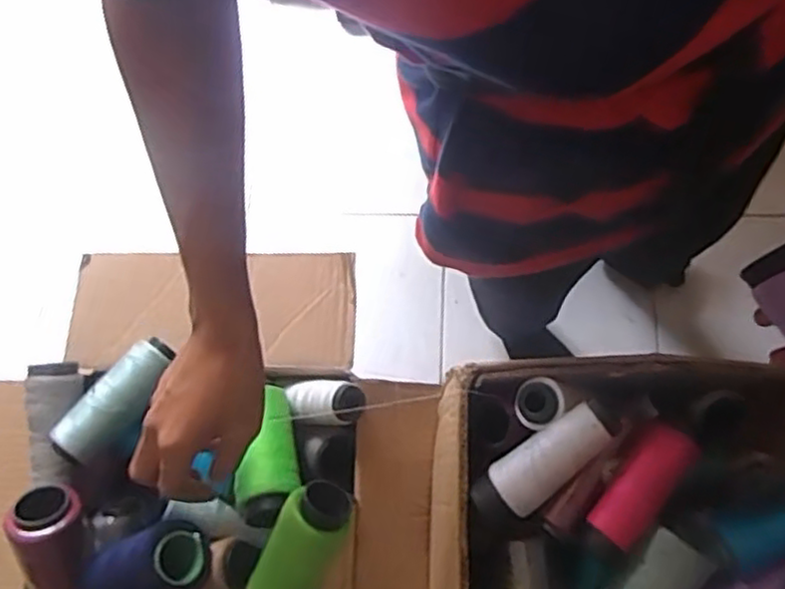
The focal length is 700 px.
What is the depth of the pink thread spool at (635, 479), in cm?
49.9
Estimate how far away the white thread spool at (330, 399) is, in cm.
59.4
